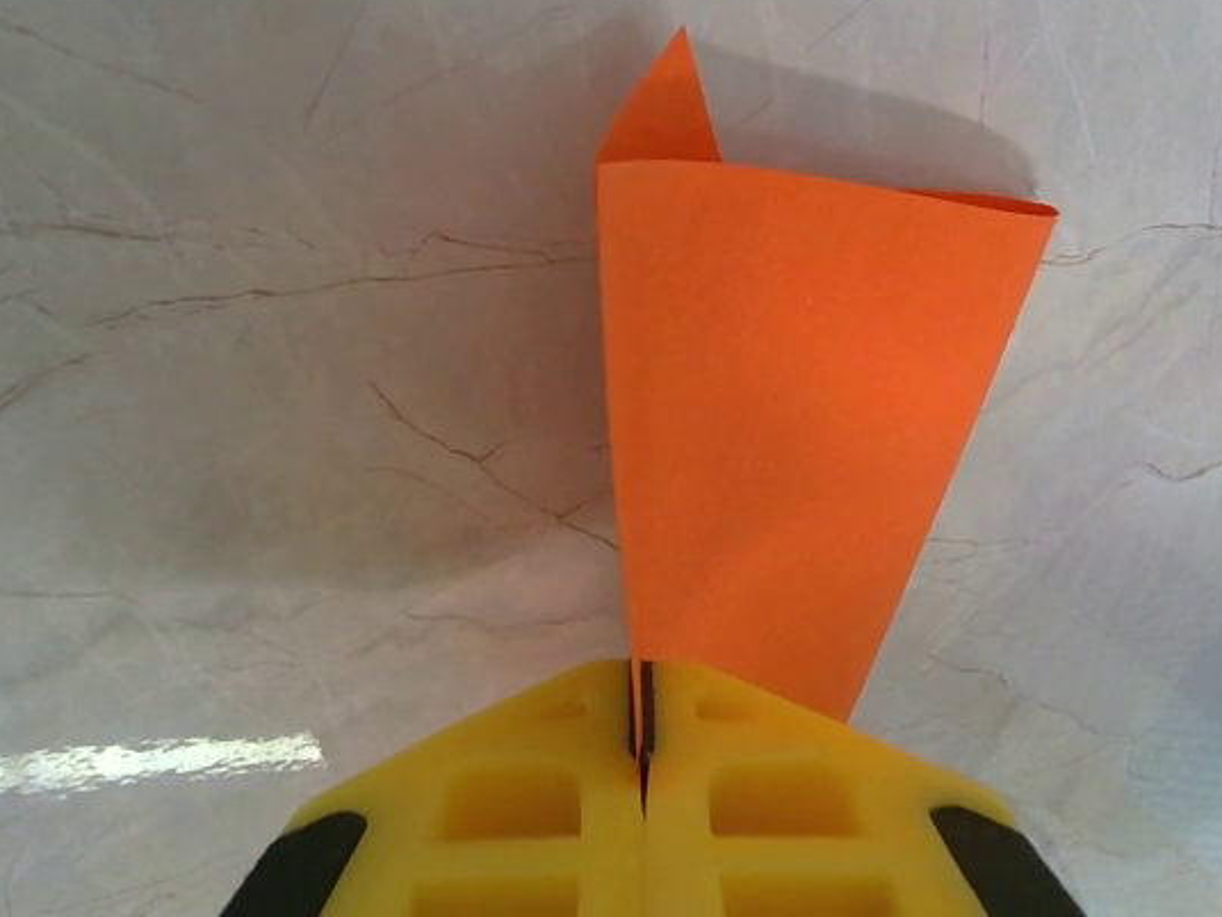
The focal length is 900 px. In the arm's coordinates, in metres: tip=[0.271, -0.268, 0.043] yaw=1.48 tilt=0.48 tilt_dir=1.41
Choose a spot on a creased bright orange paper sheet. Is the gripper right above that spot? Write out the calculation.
Creased bright orange paper sheet: at (810, 325)
Where the gripper would land: (546, 565)
Offset right in the image ~ 0.035 m
Offset up in the image ~ 0.027 m
Image right, in the arm's axes = (cos(yaw), sin(yaw)) = (cos(1.48), sin(1.48)) = (0.091, 0.996)
Image up, in the arm's axes = (-sin(yaw), cos(yaw)) = (-0.996, 0.091)
Move = offset right * image right + offset up * image up = 0.035 * (0.091, 0.996) + 0.027 * (-0.996, 0.091) = (-0.024, 0.037) m
Target = tip + move = (0.271, -0.268) + (-0.024, 0.037) = (0.247, -0.231) m
Length of the move = sqrt((-0.024)**2 + 0.037**2) = 0.044 m
Lined up (within 0.02 m)? 0.044 >= 0.02, so no
